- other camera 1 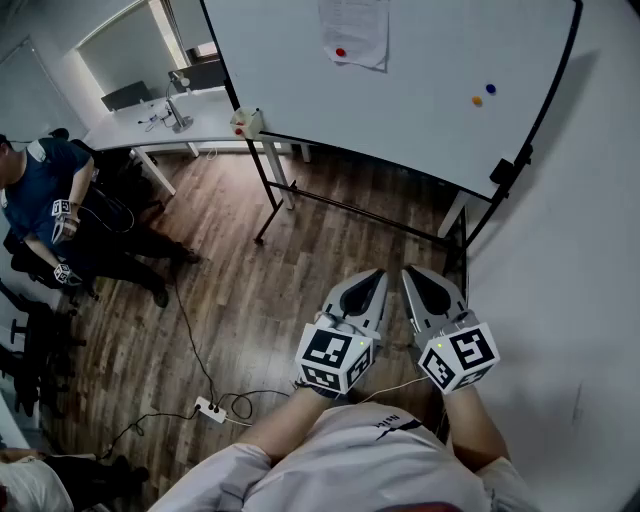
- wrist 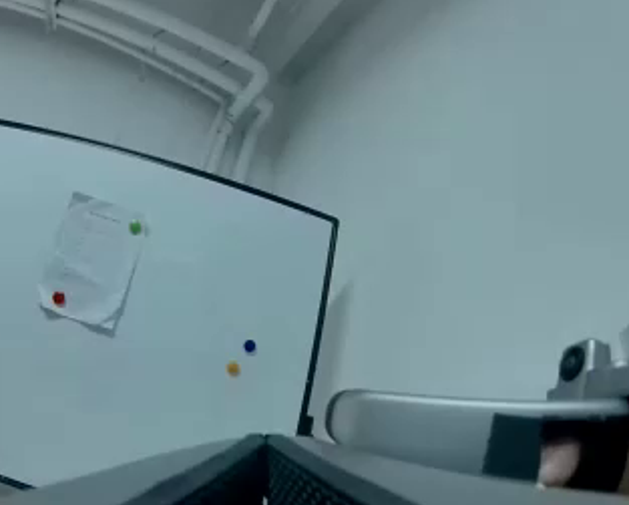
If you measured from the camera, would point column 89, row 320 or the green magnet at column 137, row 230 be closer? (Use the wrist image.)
point column 89, row 320
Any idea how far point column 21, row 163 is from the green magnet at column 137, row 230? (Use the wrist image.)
38.5 cm
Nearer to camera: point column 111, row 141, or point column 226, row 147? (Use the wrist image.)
point column 111, row 141
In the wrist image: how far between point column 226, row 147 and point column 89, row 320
154.0 cm
